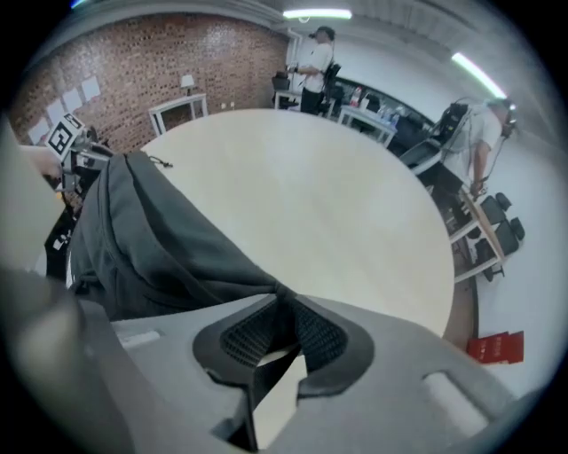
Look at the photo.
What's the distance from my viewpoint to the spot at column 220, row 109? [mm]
The spot at column 220, row 109 is at a depth of 2147 mm.
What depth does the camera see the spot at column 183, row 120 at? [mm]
The spot at column 183, row 120 sits 1718 mm from the camera.
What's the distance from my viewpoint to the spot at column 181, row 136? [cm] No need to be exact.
The spot at column 181, row 136 appears at a camera distance of 33 cm.
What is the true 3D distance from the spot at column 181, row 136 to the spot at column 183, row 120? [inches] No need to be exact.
distance from the spot at column 181, row 136 to the spot at column 183, row 120 is roughly 107 in
